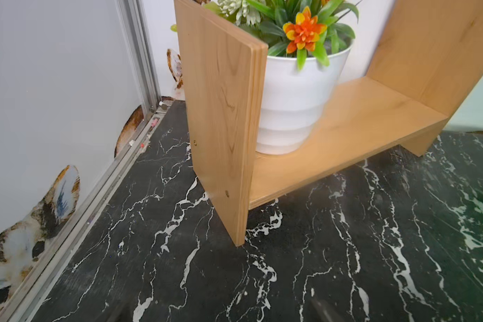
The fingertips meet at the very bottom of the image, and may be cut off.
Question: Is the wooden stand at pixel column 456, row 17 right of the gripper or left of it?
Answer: right

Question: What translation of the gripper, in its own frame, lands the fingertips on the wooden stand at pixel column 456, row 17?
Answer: 310 mm right, 127 mm up, 299 mm forward

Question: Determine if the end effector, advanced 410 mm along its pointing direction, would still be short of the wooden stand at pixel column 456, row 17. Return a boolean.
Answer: false

